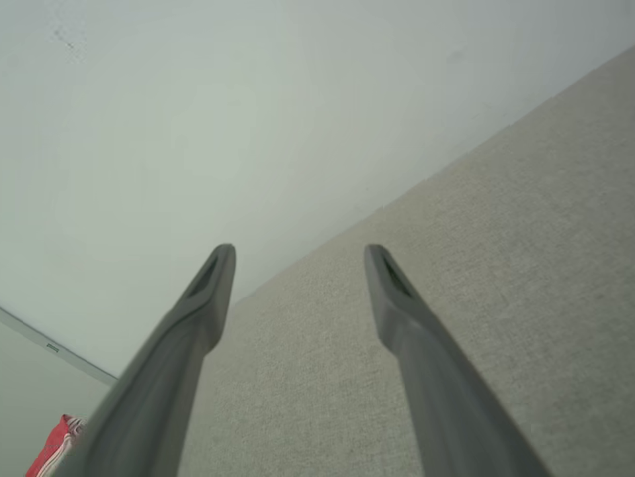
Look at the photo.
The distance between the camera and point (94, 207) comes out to 0.668 m.
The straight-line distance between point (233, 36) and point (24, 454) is 1.133 m.
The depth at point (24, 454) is 0.771 m.
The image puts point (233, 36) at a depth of 0.488 m.
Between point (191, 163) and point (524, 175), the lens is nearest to point (524, 175).
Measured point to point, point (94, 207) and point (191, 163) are 0.264 m apart.
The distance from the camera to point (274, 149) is 0.580 m.
